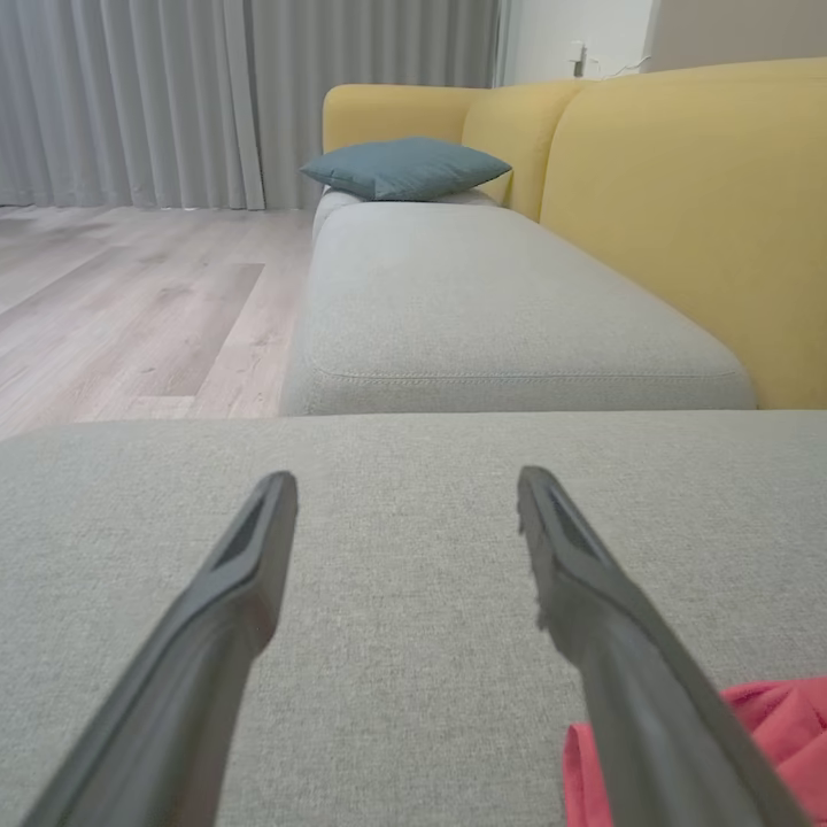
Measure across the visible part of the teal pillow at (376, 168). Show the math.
Real size ≈ 64.6 cm
Opposite edges: (302, 168), (510, 168)
Size in the image = 510 − 302 = 208 px
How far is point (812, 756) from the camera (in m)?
0.17
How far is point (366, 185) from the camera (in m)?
1.55
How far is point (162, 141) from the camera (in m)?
3.25
